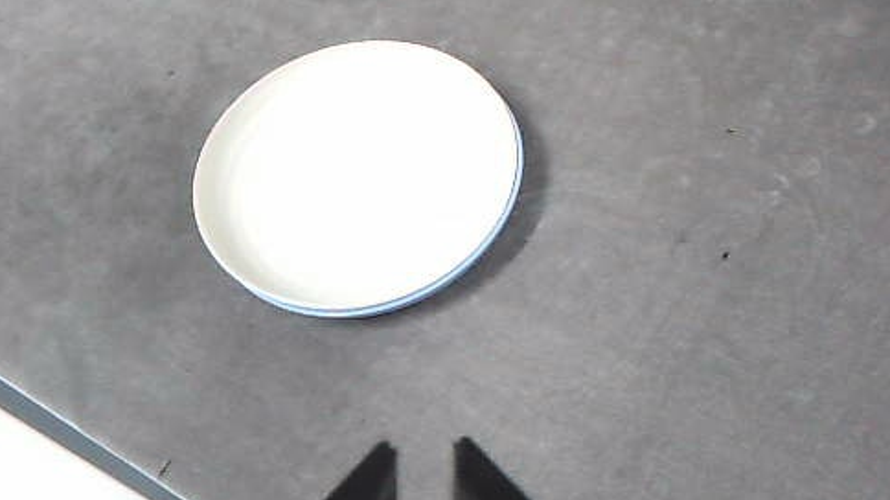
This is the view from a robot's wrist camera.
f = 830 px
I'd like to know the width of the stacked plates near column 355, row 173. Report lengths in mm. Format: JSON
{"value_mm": 199}
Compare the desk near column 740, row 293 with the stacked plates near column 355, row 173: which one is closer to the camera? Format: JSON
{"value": "desk"}
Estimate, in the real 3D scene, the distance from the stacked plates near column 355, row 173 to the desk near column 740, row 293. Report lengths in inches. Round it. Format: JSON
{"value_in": 10}
